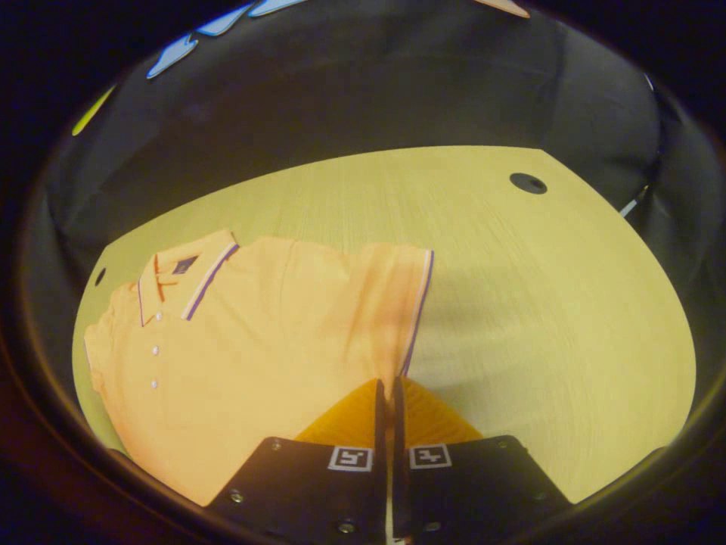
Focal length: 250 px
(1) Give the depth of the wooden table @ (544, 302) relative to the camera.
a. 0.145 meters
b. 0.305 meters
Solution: a.
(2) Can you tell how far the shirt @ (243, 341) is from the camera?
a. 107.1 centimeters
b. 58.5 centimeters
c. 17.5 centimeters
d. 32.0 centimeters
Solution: c.
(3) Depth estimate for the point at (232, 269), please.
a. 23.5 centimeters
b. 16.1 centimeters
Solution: a.
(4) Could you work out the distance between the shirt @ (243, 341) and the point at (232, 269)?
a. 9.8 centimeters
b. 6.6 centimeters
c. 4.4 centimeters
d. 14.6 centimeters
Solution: a.
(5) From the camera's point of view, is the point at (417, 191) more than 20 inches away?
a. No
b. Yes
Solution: a.
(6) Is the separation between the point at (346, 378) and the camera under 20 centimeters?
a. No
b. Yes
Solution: b.
